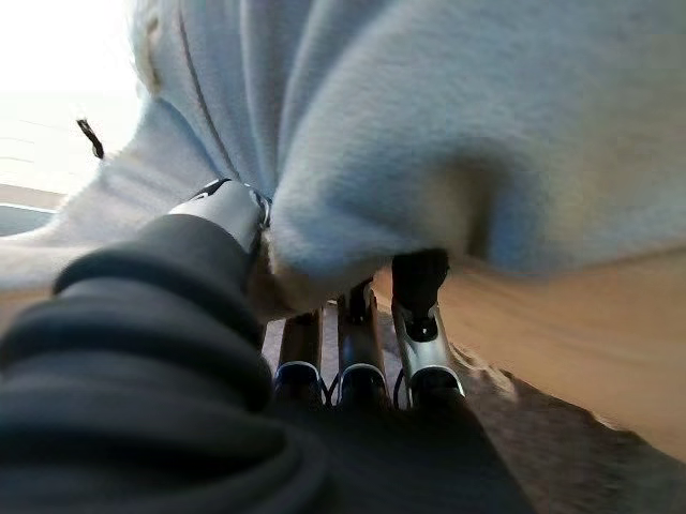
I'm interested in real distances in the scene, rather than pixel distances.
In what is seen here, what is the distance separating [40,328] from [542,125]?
96 mm

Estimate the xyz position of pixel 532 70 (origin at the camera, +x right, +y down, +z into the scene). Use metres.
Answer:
(0.042, -0.037, 0.062)

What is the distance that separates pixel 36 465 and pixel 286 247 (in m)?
0.063

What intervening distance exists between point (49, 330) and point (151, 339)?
0.046 feet

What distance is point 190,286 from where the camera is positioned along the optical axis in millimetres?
56

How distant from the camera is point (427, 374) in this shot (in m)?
0.098

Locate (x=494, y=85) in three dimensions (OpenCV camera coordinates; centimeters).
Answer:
(3.6, -3.5, 6.4)

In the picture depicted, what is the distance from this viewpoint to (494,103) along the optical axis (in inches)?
2.55

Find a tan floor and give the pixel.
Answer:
(579, 343)

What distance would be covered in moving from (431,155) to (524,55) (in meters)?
0.024

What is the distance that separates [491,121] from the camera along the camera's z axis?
0.066 meters

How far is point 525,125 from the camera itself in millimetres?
65

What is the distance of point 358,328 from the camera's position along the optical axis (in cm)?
11.7

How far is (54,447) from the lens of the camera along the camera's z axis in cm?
3.8

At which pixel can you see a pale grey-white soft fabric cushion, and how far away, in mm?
(450, 129), 67 mm

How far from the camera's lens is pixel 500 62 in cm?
6.3
